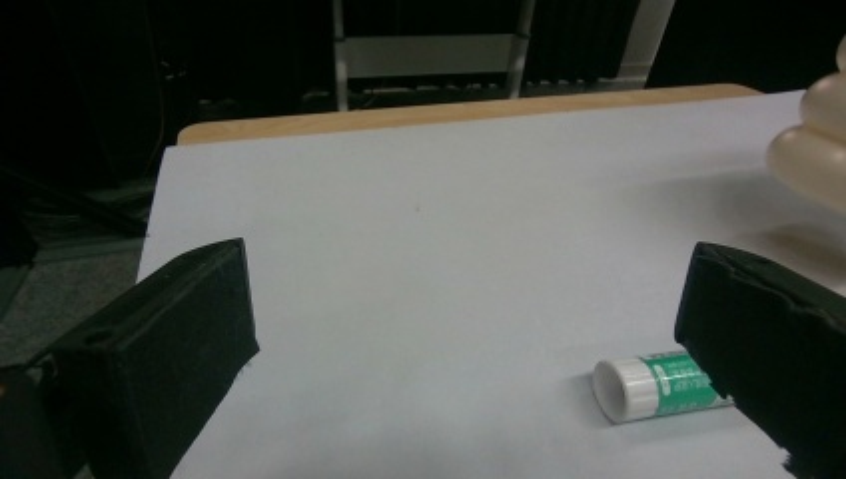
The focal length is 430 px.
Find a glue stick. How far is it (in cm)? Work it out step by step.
Position in the image: (657, 384)
Edge pixels: (655, 353), (665, 414)
Span in the image = √((665 − 655)² + (414 − 353)²) = 62 px
Actual span ≈ 2.5 cm
Depth = focal length × actual span / span in the image = 430 × 2.5 / 62 = 17.3 cm
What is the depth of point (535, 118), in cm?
46.2
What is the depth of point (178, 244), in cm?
26.7
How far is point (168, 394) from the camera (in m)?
0.06
